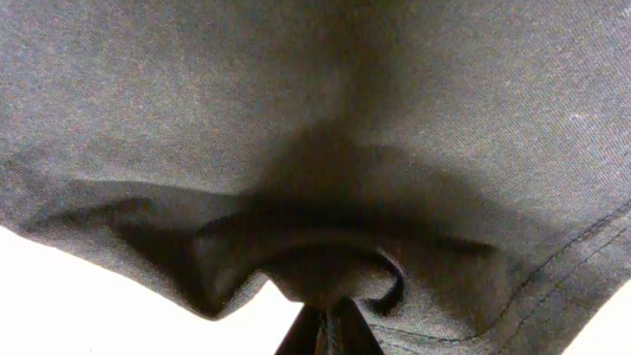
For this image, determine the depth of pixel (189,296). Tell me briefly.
Depth: 14.5 cm.
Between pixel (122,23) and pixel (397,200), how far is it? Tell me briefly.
About 9.2 cm apart.
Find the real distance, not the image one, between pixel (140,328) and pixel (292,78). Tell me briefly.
Around 13.7 cm.
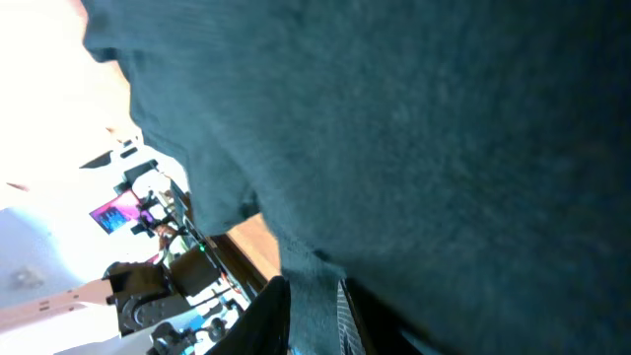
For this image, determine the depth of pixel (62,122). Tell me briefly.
Depth: 73.1 cm.
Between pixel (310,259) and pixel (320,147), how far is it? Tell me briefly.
About 4.0 cm apart.
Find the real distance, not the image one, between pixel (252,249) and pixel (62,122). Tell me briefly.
Around 66.7 cm.
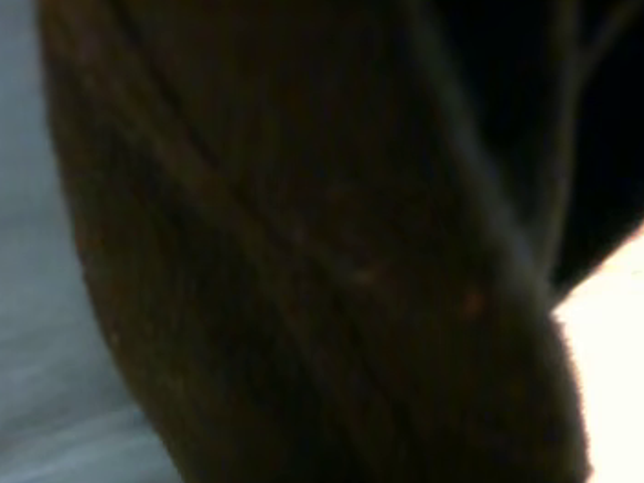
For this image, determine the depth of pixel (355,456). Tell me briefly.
Depth: 9.7 cm.
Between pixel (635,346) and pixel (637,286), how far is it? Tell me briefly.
About 2.4 cm apart.
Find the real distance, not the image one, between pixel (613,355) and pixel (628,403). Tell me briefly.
Around 2.2 cm.
